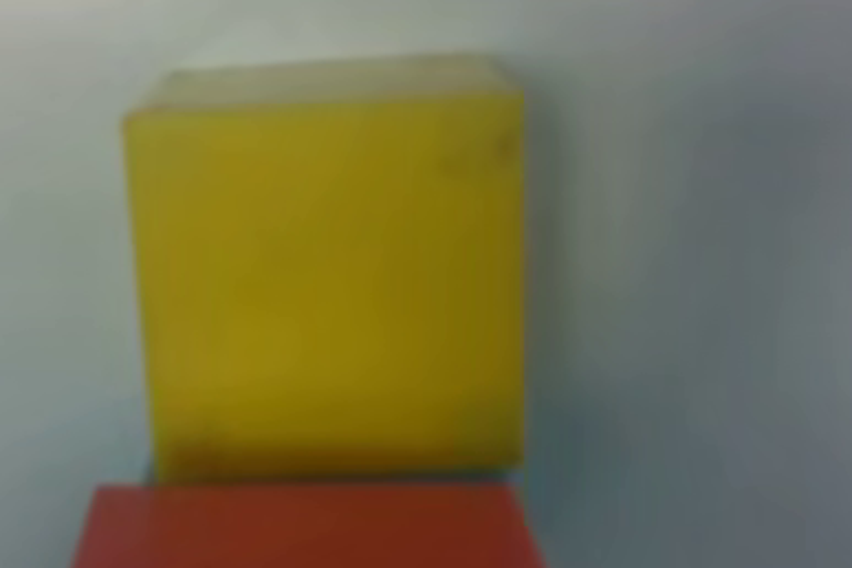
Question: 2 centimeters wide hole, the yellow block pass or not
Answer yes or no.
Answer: no

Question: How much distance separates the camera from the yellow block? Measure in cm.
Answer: The yellow block is at a depth of 13.9 centimeters.

